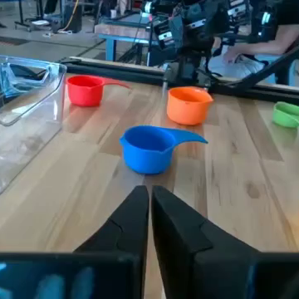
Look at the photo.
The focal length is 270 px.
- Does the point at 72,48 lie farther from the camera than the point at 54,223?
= yes
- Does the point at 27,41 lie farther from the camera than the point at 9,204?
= yes
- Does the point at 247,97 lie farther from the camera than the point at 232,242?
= yes
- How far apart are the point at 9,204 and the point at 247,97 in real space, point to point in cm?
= 64.1
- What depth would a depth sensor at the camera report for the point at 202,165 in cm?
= 43.2
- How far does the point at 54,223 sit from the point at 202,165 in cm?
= 24.1
